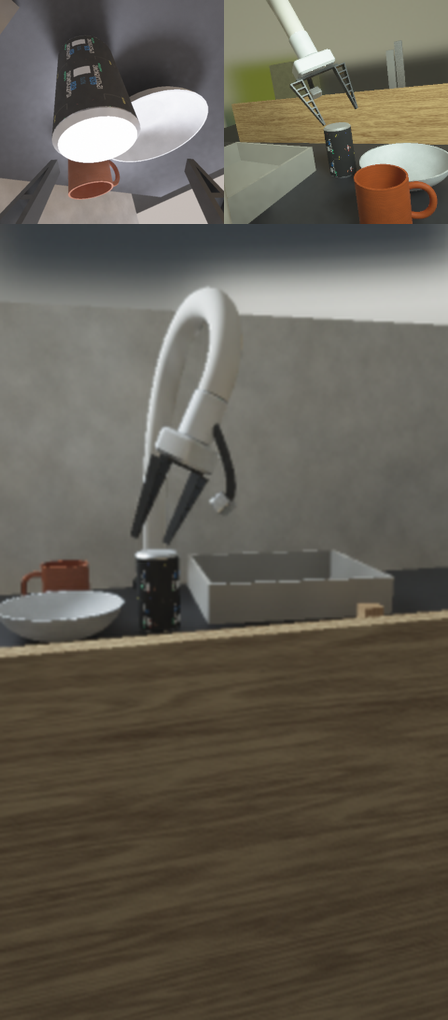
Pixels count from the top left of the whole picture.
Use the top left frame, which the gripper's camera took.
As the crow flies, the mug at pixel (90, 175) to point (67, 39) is 0.209 meters.
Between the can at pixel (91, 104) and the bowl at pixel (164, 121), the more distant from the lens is the bowl.
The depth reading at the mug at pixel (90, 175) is 0.271 meters.
